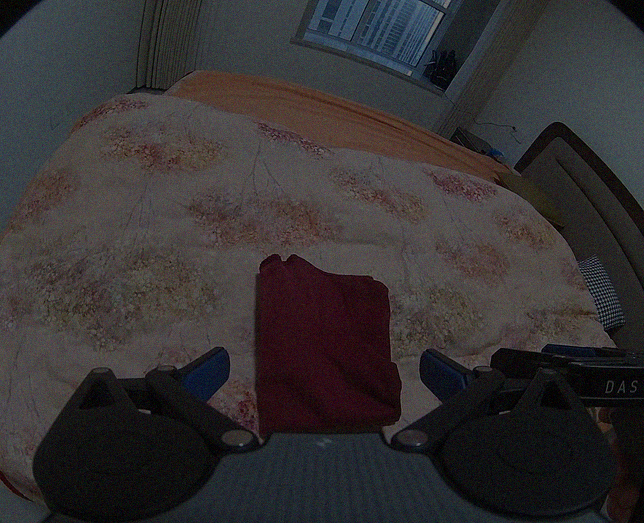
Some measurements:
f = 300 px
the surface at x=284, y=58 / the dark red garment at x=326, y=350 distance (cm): 257.3
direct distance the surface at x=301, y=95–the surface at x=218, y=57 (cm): 139.9
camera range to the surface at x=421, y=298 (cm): 57.5
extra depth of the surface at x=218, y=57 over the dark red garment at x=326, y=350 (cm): 146.4
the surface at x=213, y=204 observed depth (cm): 53.3
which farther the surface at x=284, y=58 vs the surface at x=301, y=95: surface at x=284, y=58
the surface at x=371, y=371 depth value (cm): 40.7
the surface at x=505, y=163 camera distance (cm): 187.4
